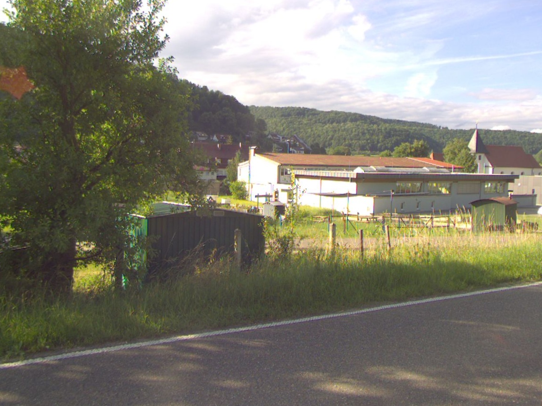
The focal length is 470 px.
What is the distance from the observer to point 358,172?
190 ft

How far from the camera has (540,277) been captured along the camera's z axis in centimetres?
841

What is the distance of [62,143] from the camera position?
20.8 feet

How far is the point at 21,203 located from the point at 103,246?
1.33 meters

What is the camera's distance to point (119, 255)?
5.85 meters

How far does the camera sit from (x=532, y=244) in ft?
35.0

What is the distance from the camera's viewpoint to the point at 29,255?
19.5 feet

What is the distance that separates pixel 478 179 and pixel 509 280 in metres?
69.2

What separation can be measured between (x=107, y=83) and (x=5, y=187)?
189 cm

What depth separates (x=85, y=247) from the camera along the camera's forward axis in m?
7.03

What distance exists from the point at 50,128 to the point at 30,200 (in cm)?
99

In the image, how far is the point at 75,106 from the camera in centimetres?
676

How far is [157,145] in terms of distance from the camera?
623cm

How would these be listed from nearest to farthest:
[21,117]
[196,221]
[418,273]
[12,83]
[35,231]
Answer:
[35,231]
[21,117]
[12,83]
[418,273]
[196,221]

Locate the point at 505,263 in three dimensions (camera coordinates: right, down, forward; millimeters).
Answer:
(4214, 1039, 8929)

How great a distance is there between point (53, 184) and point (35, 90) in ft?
3.80

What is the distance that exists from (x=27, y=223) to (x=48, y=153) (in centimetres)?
92

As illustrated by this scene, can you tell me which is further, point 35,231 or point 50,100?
point 50,100

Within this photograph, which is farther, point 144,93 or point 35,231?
point 144,93

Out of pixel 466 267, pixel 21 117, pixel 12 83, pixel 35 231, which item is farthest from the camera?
pixel 466 267

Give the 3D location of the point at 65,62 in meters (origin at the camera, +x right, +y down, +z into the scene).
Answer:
(-2.77, -1.81, 6.01)

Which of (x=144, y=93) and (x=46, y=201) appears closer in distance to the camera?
(x=46, y=201)

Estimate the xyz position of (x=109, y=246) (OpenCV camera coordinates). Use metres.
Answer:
(-2.40, 0.62, 6.75)
